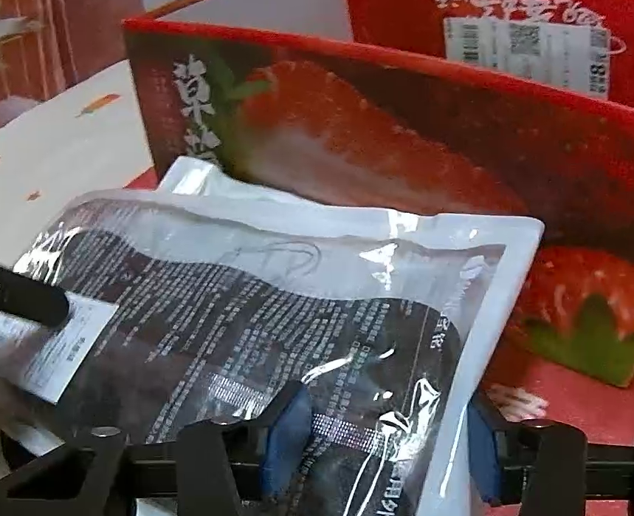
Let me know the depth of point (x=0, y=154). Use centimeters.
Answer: 46.5 cm
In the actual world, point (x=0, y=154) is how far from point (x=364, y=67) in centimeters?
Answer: 41.8 cm
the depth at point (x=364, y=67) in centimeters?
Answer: 20.5 cm
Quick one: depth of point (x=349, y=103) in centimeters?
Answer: 22.0 cm
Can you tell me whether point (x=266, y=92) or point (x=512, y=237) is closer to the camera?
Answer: point (x=512, y=237)
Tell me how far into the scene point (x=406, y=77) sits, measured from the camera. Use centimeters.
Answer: 19.6 cm
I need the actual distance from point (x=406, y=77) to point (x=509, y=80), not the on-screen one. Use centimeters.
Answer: 4.1 cm
